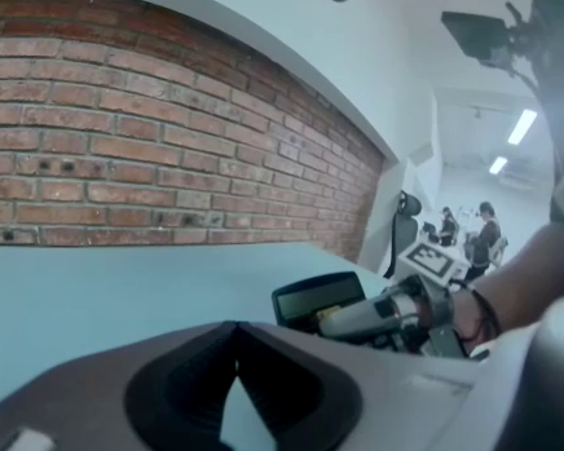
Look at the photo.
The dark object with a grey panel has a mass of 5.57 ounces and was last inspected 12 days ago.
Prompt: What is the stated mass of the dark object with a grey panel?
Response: 5.57 ounces

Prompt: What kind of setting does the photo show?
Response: It shows an indoor workspace with a pale table, white walls and people in the background.

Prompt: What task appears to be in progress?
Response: Handling a dark, boxy object

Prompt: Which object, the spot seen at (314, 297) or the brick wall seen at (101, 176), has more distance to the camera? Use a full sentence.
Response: Comparing how far the spot seen at (314, 297) and the brick wall seen at (101, 176) are from the camera, the farther is the brick wall.

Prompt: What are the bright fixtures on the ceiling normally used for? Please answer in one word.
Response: Lighting

